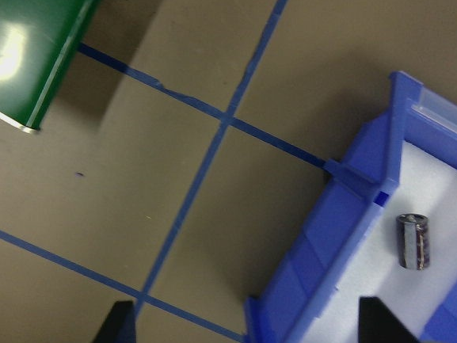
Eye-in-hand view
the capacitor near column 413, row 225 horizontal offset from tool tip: 20.3 centimeters to the right
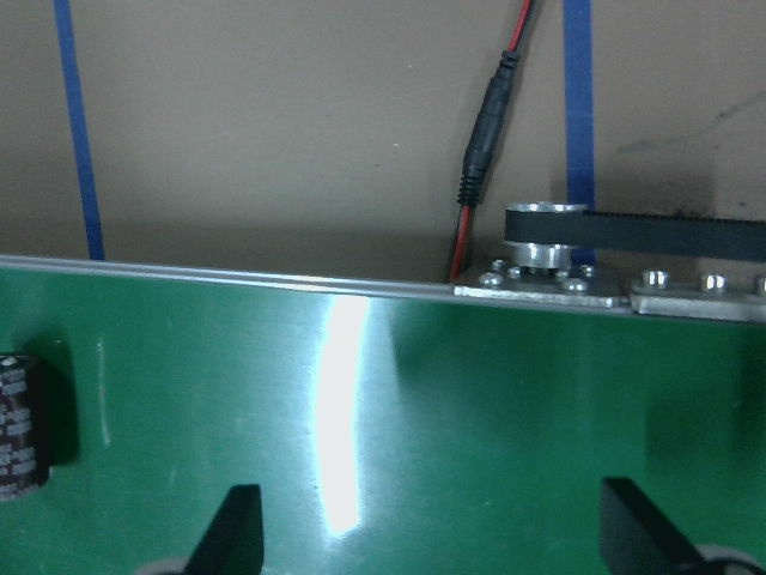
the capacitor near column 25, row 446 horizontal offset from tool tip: 15.4 centimeters to the left
